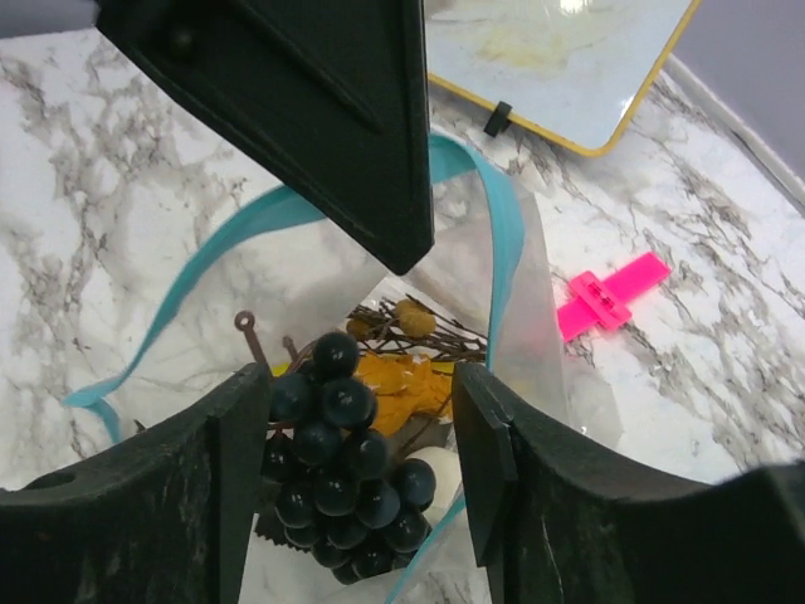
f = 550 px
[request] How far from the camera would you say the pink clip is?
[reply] Somewhere near 41.5 cm.
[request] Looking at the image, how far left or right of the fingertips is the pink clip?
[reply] About 17.4 cm to the right.
